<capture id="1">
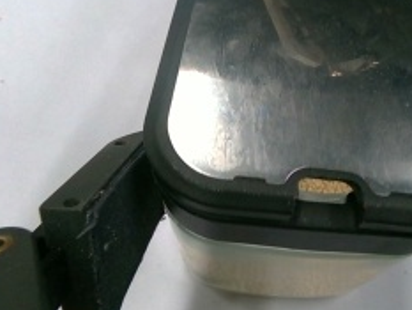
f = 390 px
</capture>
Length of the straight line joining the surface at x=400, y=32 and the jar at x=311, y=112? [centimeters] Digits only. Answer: 3.3
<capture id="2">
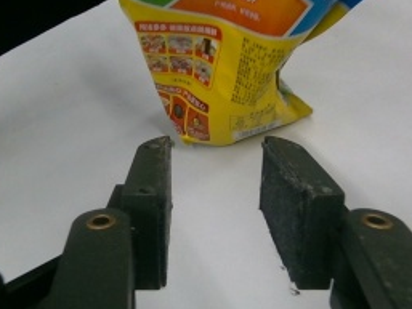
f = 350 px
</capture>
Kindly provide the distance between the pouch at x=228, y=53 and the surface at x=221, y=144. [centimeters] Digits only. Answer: 7.7
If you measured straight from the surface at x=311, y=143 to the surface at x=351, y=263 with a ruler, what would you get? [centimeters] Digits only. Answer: 18.3
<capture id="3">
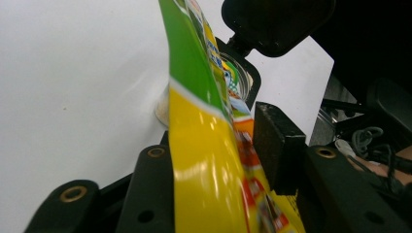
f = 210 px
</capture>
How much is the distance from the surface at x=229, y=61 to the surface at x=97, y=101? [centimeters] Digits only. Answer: 13.9
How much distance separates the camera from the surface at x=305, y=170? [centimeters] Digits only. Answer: 7.4
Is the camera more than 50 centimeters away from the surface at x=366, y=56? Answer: Yes
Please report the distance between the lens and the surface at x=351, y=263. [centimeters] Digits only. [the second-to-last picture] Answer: 6.7
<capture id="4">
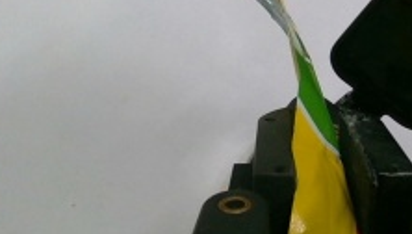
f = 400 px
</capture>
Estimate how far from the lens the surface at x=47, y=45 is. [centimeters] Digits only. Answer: 29.0
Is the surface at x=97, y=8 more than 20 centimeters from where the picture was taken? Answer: Yes
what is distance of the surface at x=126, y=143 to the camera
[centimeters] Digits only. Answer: 27.4
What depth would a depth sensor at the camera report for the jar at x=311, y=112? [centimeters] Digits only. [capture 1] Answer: 7.5
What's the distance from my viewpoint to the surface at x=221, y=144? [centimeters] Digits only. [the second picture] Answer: 24.6
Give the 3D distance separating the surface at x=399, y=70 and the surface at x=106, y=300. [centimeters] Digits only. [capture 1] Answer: 7.7
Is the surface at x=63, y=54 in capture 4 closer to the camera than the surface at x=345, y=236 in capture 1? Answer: No
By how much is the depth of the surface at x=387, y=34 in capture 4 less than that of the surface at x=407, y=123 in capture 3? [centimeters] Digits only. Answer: 14.8
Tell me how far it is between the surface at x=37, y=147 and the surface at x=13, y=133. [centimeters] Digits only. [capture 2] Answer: 3.8
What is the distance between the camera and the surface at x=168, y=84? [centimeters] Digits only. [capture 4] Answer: 29.7
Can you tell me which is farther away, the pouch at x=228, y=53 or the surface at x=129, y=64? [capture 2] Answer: surface at x=129, y=64
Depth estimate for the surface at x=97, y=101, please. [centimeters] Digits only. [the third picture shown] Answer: 21.4
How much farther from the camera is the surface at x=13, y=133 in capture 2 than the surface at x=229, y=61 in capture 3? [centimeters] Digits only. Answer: 10.5
